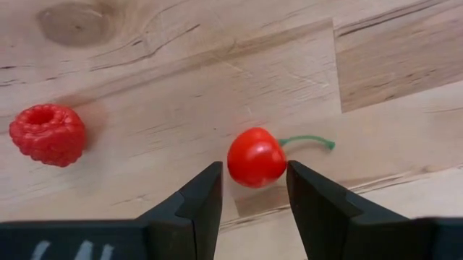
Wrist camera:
Input: Which side of the red cherry at pixel [256, 157] is the red raspberry not on, left or right?
Output: right
Input: If the red cherry at pixel [256, 157] started tipping sideways toward the red raspberry, which side of the red cherry at pixel [256, 157], right or left as the camera sees it, would need a brace?
Output: left
